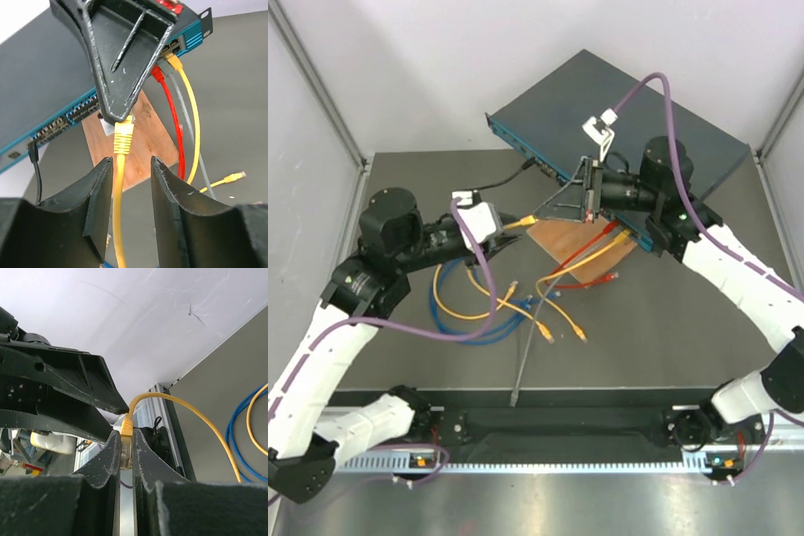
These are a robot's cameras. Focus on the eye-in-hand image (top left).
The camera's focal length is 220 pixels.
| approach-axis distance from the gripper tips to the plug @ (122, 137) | 16mm. |
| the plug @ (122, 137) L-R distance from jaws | Left: 6mm. |
